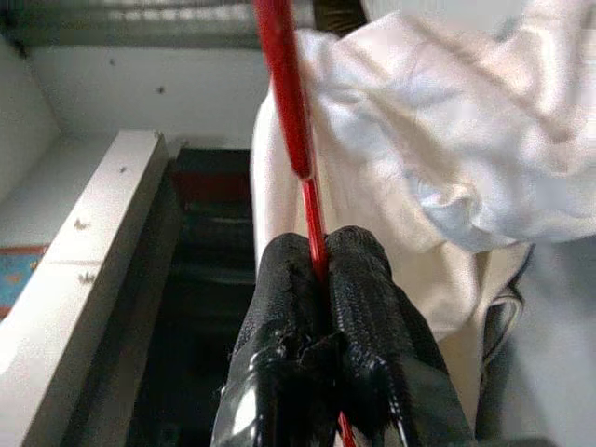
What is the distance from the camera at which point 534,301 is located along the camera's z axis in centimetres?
21.1

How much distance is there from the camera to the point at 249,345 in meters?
0.061

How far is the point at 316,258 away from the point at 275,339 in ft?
0.080

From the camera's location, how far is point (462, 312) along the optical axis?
253 millimetres

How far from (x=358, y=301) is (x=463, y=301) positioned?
21.8 centimetres

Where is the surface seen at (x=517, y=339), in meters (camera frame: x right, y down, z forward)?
(0.132, 0.072, 0.223)

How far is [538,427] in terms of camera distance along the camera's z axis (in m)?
0.200

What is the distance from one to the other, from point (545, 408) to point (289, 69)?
8.86 inches

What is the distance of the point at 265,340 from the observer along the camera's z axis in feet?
0.197

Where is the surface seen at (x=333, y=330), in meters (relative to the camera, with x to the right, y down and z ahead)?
(0.006, 0.019, 0.065)

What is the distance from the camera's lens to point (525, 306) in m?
0.218

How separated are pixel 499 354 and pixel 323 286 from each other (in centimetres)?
22.1

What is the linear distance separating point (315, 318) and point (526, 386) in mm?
213

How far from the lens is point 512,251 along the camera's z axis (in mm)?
225

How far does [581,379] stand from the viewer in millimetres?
175

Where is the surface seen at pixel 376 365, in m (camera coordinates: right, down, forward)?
(0.012, 0.022, 0.056)

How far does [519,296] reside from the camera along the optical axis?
228mm
